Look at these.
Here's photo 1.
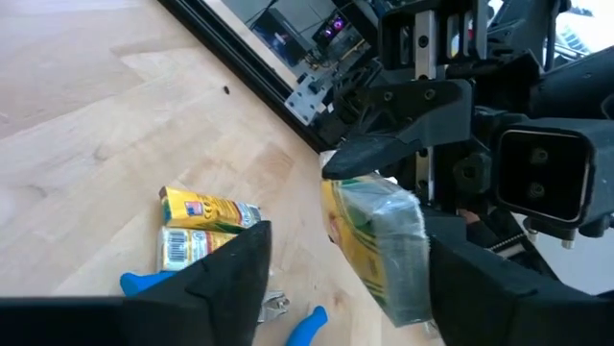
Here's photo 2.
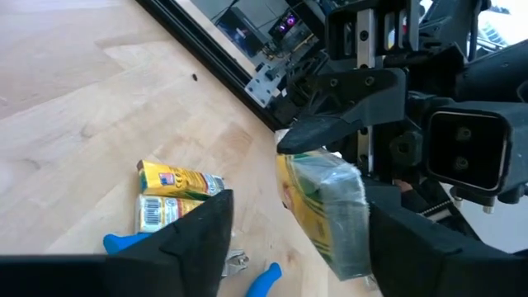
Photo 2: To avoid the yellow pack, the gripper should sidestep right.
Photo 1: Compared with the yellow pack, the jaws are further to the right in the image.
